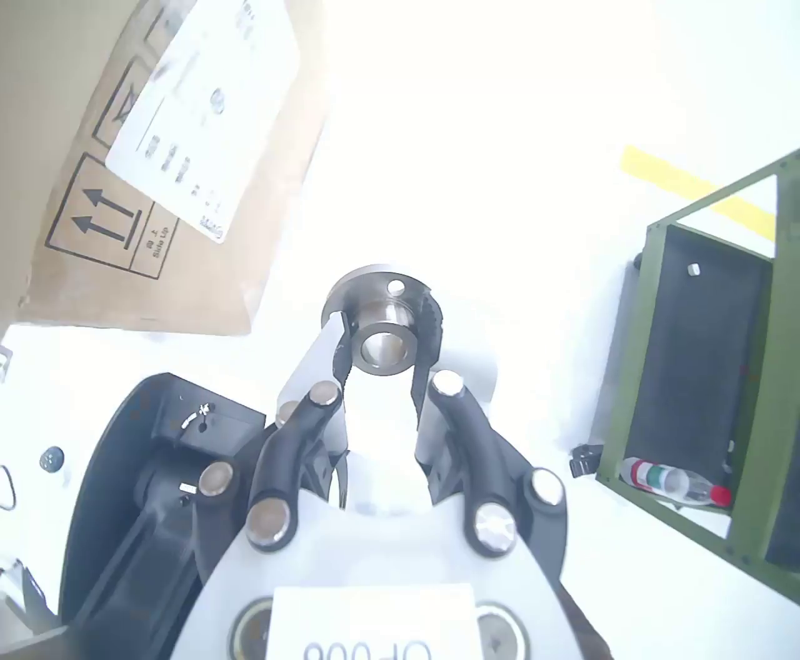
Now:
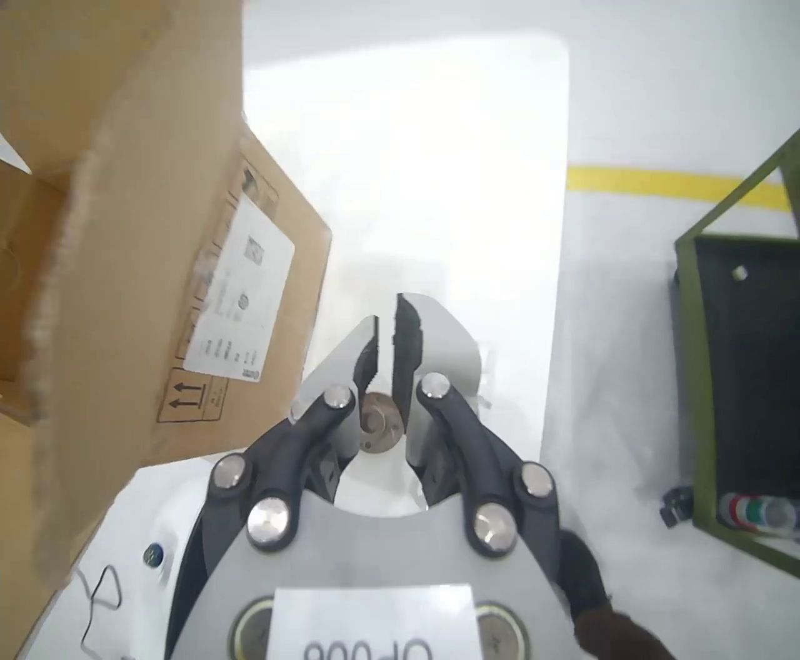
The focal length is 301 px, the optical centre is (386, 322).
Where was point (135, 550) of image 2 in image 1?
[31, 451]
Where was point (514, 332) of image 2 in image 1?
[541, 256]
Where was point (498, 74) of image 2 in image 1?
out of view
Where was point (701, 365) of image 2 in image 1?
[638, 344]
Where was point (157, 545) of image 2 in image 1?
[57, 448]
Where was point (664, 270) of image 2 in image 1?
[629, 251]
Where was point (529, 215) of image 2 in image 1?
[582, 128]
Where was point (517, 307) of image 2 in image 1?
[550, 229]
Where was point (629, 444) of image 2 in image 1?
[555, 401]
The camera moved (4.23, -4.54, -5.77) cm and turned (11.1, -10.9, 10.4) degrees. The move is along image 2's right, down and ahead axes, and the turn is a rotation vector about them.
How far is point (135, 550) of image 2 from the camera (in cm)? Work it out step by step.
Match in image 1: (31, 451)
Lens distortion: too large to triangulate
Depth ≈ 97.4 cm
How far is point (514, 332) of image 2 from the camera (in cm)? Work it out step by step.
Match in image 1: (541, 256)
Lens distortion: small
Without the rotation = (541, 256) rotated by (-11.1, 10.9, -10.4) degrees = (604, 276)
Disparity in x = 604 - 514 = 90 px
Pixels from centre = 604 - 386 = 218 px
Depth = (focal length * move right - pixels from centre * move ahead) / disparity = (301 * 4.23 - 218 * (-5.77)) / 90 = (1273.23 - (-1257.86)) / 90 = 2531.09 / 90 = 28.1 cm
